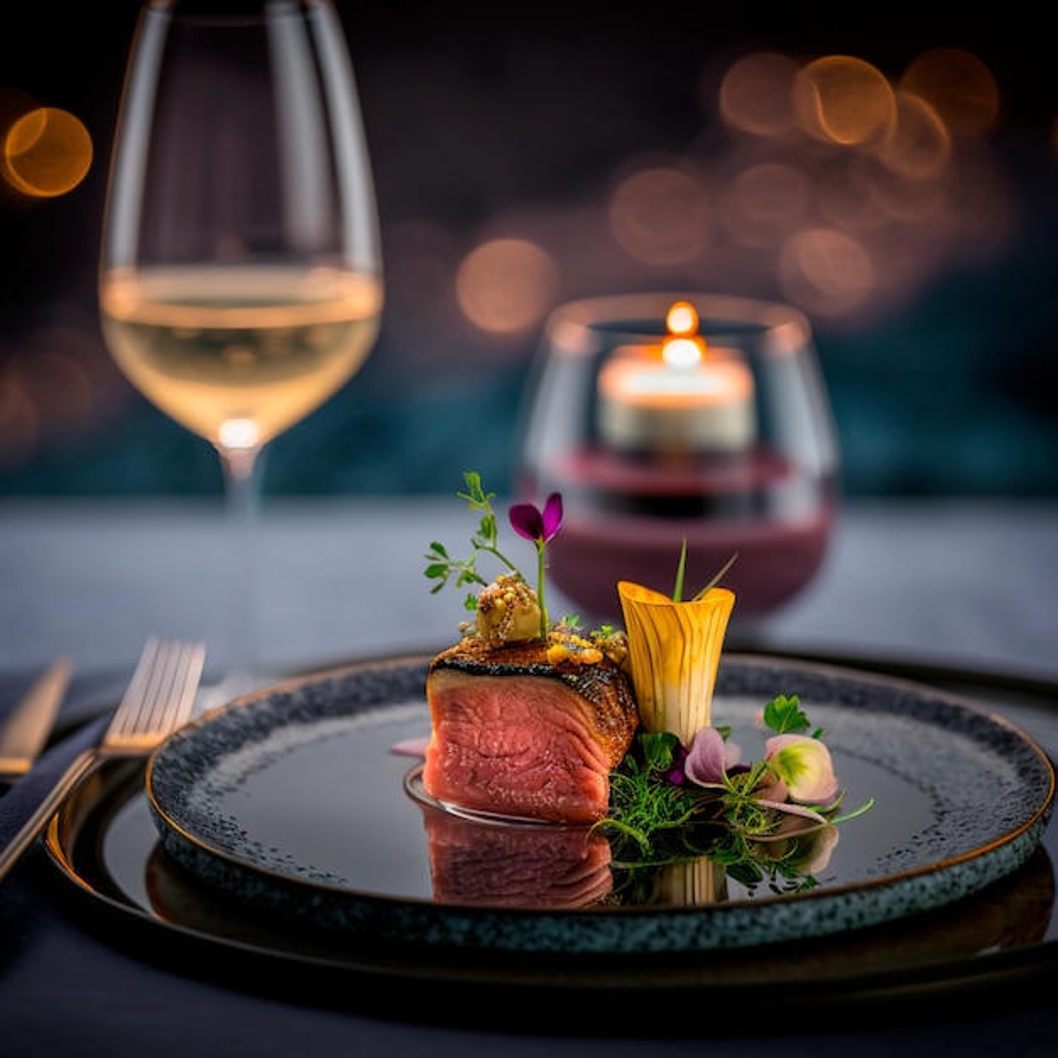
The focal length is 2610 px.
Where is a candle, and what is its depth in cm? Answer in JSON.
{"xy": [676, 394], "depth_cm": 92.5}
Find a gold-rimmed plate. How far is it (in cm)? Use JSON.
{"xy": [370, 844], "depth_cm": 62.3}
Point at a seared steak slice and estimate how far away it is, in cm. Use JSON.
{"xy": [526, 730], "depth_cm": 66.6}
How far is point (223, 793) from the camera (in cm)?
65.0
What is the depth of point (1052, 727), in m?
0.729
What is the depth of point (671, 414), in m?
0.934
